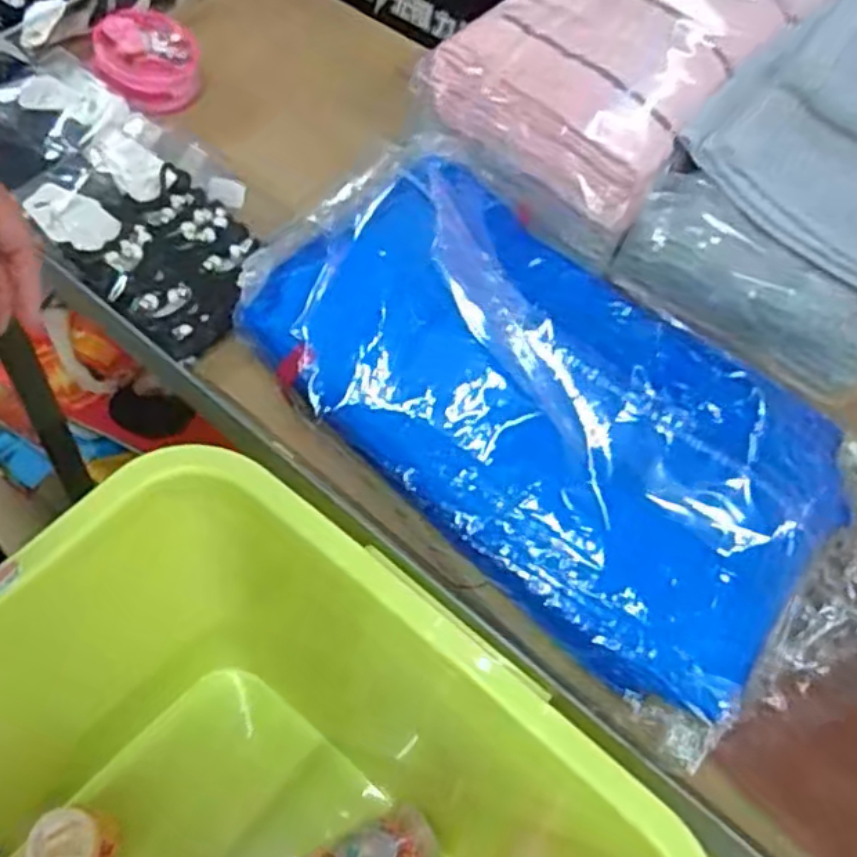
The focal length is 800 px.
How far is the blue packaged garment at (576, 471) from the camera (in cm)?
47.2
